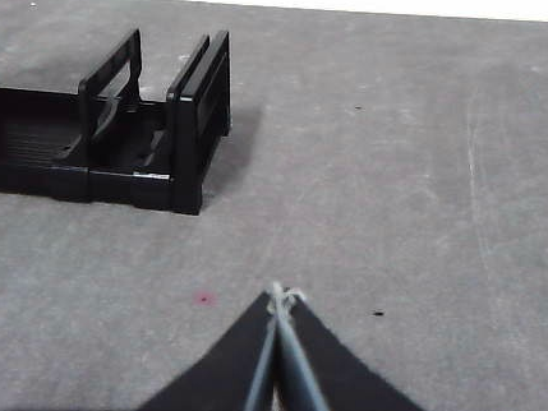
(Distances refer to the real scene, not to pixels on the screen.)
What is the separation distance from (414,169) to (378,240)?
0.090 metres

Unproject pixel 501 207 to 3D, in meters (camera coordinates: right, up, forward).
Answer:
(0.146, -0.001, 0.369)

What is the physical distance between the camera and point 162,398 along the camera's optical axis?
85mm

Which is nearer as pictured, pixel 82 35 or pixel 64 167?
pixel 64 167

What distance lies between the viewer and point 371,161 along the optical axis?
412 mm

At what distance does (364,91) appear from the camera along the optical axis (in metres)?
0.512

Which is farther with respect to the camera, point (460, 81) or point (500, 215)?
point (460, 81)

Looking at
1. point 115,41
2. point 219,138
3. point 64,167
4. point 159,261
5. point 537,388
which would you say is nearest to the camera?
point 537,388

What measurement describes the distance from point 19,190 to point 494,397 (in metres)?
0.292

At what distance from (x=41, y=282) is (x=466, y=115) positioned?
1.155 ft

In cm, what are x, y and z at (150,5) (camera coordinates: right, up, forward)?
(-14.9, 24.1, 69.4)

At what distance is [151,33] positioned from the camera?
0.617 metres

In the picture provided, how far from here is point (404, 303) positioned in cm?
29.6

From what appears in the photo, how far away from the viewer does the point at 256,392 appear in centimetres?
9.4

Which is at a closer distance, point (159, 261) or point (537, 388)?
point (537, 388)

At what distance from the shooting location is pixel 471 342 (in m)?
0.276

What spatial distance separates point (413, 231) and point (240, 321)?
0.826ft

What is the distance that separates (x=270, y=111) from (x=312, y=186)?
0.382 ft

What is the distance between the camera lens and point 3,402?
24.1 cm

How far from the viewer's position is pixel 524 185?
392mm

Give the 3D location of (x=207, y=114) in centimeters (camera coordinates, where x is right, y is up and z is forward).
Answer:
(-4.2, 5.7, 36.1)

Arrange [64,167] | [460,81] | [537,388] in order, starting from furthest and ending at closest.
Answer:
[460,81], [64,167], [537,388]

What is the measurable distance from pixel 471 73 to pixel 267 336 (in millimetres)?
511
